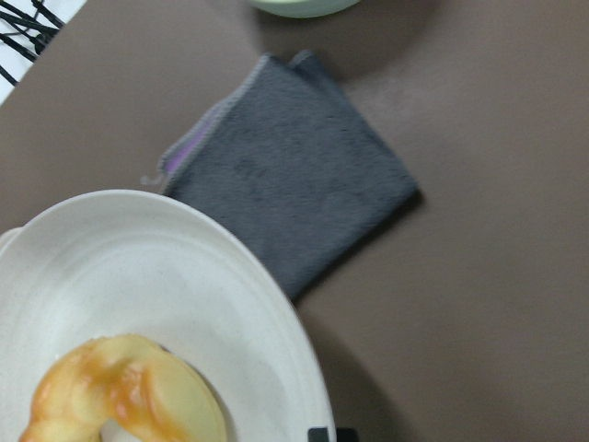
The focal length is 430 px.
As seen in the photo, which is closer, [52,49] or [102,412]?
[102,412]

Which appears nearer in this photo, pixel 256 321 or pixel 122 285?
pixel 256 321

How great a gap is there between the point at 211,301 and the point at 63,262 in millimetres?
87

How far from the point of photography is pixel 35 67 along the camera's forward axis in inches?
13.48

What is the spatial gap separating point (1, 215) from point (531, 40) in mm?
391

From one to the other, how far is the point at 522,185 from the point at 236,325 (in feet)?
0.54

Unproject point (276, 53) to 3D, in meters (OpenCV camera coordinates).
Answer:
(-0.012, -0.108, 0.276)

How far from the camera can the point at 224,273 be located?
7.92 inches

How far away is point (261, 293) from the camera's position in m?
0.19

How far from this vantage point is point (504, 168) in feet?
0.75

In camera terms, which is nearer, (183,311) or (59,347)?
(183,311)

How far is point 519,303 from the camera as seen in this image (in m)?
0.22

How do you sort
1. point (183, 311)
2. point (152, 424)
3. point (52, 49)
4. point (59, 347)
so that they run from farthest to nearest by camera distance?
point (52, 49), point (59, 347), point (183, 311), point (152, 424)

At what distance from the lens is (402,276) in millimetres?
241

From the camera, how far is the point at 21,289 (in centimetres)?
22.9

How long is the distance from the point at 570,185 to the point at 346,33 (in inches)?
6.01

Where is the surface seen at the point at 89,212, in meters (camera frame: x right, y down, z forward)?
(-0.100, -0.004, 0.208)

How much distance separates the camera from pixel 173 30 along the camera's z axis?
11.95 inches

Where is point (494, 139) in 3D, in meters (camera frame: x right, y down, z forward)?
(0.108, -0.044, 0.232)

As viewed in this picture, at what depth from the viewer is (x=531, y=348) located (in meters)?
0.22

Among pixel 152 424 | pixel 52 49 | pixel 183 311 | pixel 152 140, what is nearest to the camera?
pixel 152 424

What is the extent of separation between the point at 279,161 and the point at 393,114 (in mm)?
73

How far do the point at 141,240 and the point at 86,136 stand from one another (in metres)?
0.15
